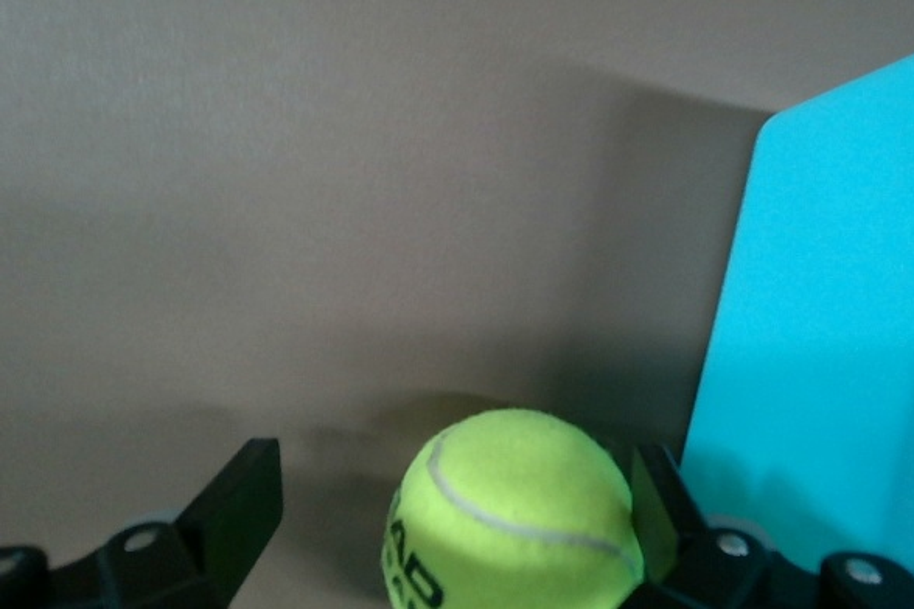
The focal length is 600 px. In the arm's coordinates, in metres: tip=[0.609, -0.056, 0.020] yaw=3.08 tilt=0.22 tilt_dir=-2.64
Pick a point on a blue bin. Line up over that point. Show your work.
Blue bin: pixel (847, 331)
Where the gripper would land: (461, 457)
Gap right in the image: about 0.084 m
Gap up in the image: about 0.037 m
Image right, in the arm's axes = (cos(yaw), sin(yaw)) = (cos(3.08), sin(3.08)) = (-0.998, 0.062)
Image up, in the arm's axes = (-sin(yaw), cos(yaw)) = (-0.062, -0.998)
Move = gap right * image right + gap up * image up = 0.084 * (-0.998, 0.062) + 0.037 * (-0.062, -0.998) = (-0.086, -0.032) m
Target = tip + move = (0.609, -0.056) + (-0.086, -0.032) = (0.523, -0.088) m
Length of the move = sqrt((-0.086)^2 + (-0.032)^2) = 0.092 m
Lined up to begin with (within 0.02 m)? 0.092 >= 0.02, so no
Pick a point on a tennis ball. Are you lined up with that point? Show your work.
Tennis ball: pixel (516, 507)
Where the gripper would land: (461, 457)
Gap right in the image: about 0.008 m
Gap up in the image: about 0.000 m
Image right, in the arm's axes = (cos(yaw), sin(yaw)) = (cos(3.08), sin(3.08)) = (-0.998, 0.062)
Image up, in the arm's axes = (-sin(yaw), cos(yaw)) = (-0.062, -0.998)
Move = gap right * image right + gap up * image up = 0.008 * (-0.998, 0.062) + 0.000 * (-0.062, -0.998) = (-0.008, 0.000) m
Target = tip + move = (0.609, -0.056) + (-0.008, 0.000) = (0.601, -0.056) m
Length of the move = sqrt((-0.008)^2 + 0.000^2) = 0.008 m
Lined up (within 0.02 m)? 0.008 < 0.02, so yes
